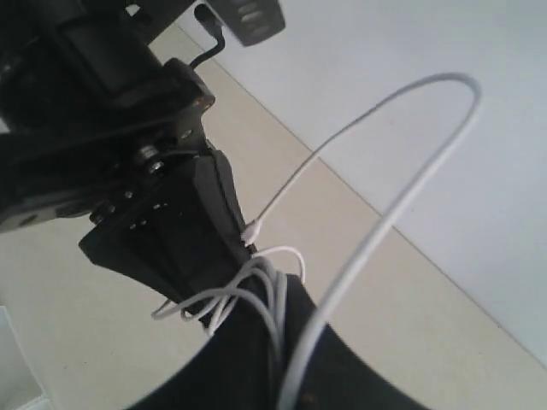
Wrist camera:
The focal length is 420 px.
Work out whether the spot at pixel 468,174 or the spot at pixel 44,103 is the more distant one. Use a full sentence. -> As for the spot at pixel 468,174 and the spot at pixel 44,103, the farther away is the spot at pixel 468,174.
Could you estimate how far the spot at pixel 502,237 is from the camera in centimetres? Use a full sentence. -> The spot at pixel 502,237 has a depth from the camera of 43.8 cm.
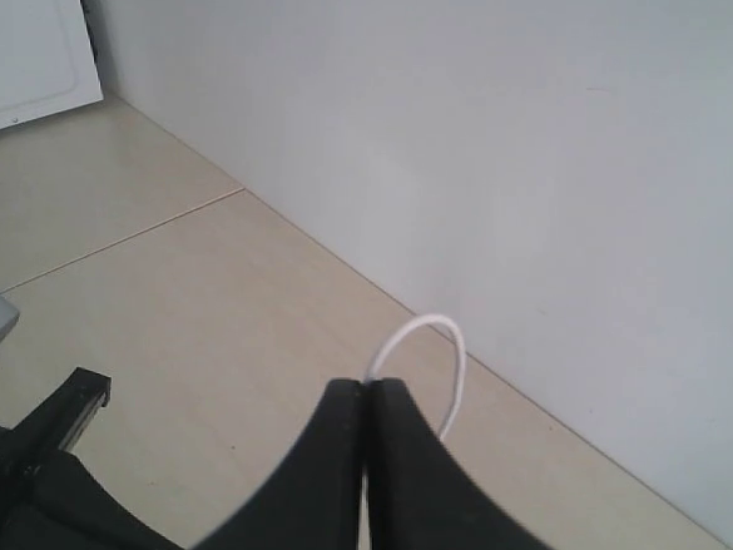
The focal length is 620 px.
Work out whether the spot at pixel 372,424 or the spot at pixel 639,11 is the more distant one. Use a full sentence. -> As for the spot at pixel 372,424 and the spot at pixel 639,11, the farther away is the spot at pixel 639,11.
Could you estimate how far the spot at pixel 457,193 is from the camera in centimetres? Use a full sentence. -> The spot at pixel 457,193 has a depth from the camera of 63.2 cm.
